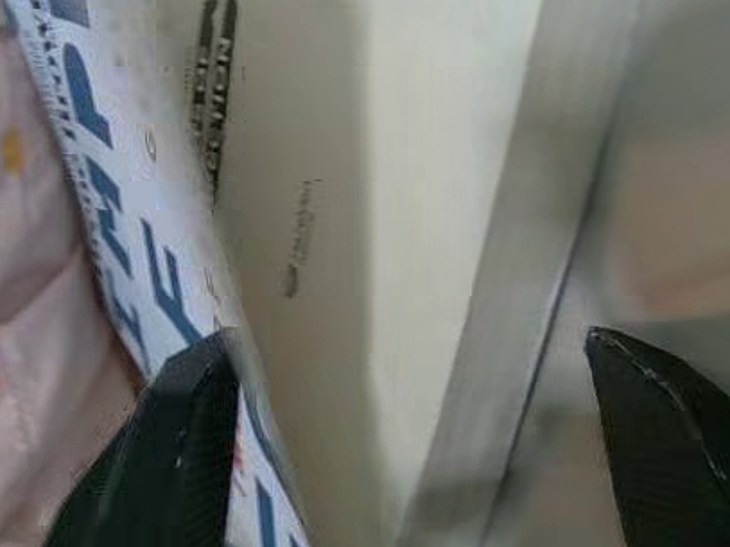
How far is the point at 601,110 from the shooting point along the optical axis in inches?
3.97

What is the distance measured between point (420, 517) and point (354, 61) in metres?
0.071

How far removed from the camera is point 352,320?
0.119 meters

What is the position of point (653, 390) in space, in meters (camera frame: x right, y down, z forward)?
(0.035, 0.014, 0.089)

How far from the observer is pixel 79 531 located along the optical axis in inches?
2.82

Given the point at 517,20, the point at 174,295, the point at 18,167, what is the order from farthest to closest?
the point at 18,167 > the point at 174,295 > the point at 517,20

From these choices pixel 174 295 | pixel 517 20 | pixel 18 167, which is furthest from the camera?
pixel 18 167

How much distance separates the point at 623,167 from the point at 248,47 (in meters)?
0.075

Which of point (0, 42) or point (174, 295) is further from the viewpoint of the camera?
point (0, 42)

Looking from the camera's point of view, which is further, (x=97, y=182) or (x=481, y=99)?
(x=97, y=182)

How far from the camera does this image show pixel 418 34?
105 mm

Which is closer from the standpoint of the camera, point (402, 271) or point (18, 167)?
point (402, 271)

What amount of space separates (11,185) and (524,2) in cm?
18.7

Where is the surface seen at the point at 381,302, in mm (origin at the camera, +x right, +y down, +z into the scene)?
(2, 4, 113)

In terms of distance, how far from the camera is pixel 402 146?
108 mm

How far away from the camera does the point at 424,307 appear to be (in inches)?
4.22

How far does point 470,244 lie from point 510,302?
12 millimetres

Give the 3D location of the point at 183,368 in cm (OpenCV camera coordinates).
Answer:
(-2.3, 1.2, 9.2)

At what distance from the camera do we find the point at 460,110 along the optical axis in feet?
0.324

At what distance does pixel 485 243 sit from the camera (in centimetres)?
9.9

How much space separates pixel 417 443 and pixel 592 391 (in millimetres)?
28

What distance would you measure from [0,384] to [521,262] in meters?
0.203

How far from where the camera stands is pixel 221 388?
0.313 feet
